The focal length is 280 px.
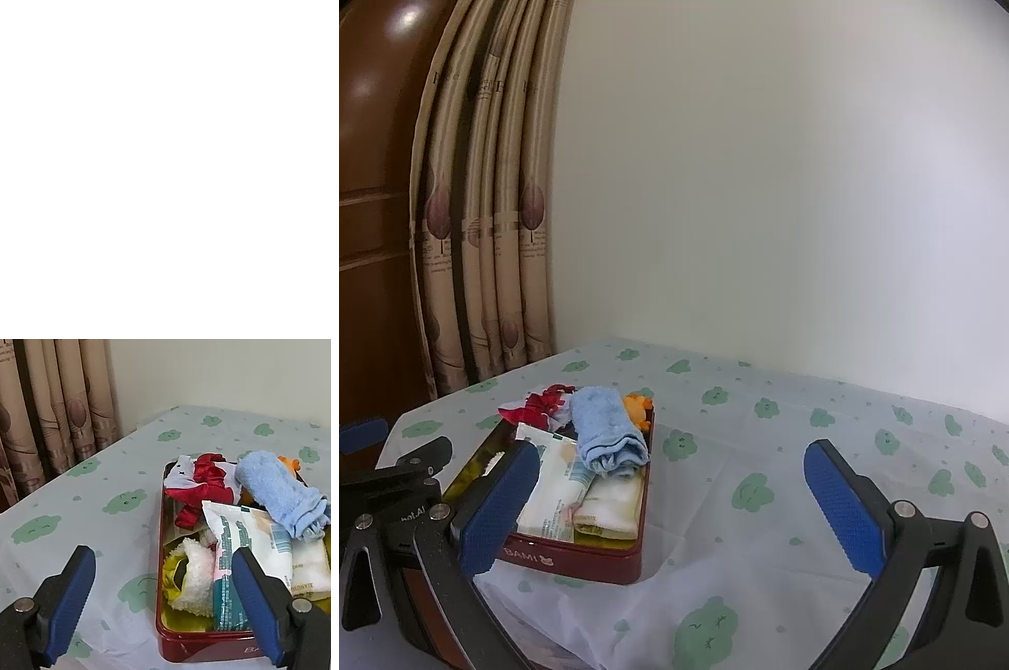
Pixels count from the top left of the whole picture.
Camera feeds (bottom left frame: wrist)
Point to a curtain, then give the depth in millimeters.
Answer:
(33,347), 554 millimeters

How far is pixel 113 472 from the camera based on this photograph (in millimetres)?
440

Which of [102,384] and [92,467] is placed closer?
[92,467]

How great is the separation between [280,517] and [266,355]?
50.0cm

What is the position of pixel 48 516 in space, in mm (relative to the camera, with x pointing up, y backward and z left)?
(-19, -351, 159)

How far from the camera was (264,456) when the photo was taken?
29.0cm

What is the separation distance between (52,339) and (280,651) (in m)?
0.807

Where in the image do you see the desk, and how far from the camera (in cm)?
[87, 507], 36.5 cm

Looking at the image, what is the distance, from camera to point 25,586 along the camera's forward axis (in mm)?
293

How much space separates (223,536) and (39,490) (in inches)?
12.19

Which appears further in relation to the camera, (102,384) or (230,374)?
(102,384)

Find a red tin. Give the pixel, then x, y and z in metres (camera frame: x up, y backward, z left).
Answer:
(212, 648), at (-0.104, -0.176, -0.033)

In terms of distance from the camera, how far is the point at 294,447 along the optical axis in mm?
505

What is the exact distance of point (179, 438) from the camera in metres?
0.555

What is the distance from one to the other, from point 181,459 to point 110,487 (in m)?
0.127

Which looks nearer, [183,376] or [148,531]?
[148,531]

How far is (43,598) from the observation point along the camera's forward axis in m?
0.081

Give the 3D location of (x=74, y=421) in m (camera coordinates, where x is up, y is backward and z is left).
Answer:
(0.248, -0.765, 0.276)

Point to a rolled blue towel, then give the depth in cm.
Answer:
(280, 496), 25.2 cm

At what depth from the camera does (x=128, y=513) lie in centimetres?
35.2

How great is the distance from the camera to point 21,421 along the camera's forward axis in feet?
1.985
